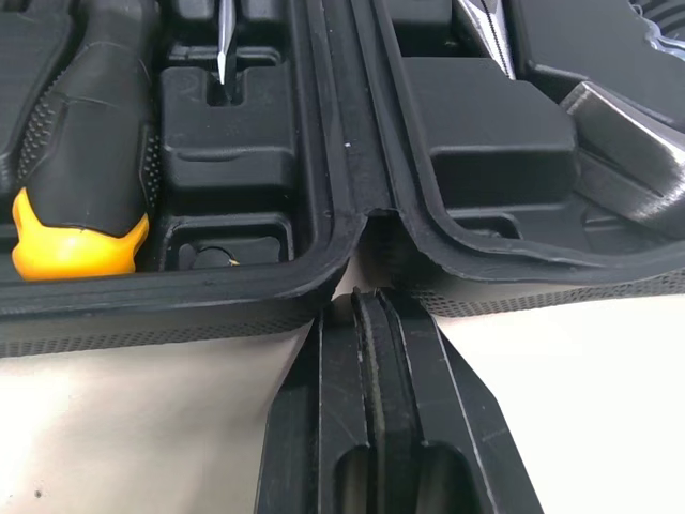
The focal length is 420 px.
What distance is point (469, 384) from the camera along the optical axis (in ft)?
0.210

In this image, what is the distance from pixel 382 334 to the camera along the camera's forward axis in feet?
0.231

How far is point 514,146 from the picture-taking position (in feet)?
0.307

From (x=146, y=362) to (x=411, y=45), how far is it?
0.348ft

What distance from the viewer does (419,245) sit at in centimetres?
7.1

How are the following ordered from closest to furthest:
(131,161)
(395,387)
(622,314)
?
(395,387) → (131,161) → (622,314)

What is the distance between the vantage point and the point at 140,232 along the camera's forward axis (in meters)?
0.081

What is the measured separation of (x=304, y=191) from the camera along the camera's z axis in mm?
81

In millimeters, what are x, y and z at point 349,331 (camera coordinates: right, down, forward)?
(1, 13, 73)

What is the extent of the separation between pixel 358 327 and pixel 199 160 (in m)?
0.049

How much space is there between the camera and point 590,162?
0.336 ft

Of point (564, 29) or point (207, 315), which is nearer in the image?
point (207, 315)

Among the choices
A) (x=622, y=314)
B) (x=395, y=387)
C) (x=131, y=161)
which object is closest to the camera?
(x=395, y=387)

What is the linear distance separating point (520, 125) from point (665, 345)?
6.6 centimetres

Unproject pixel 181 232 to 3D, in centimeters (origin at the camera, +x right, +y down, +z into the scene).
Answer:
(-3.5, -0.5, 9.1)

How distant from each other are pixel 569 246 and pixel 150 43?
0.376 feet

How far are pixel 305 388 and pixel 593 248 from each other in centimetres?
7.6

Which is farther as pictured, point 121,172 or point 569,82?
point 569,82

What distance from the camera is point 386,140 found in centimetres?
8.3

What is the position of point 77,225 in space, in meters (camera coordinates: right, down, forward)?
(-0.045, -0.005, 0.071)

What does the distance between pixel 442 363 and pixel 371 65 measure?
68 mm

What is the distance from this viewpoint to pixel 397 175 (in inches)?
3.10

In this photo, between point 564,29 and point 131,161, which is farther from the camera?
point 564,29
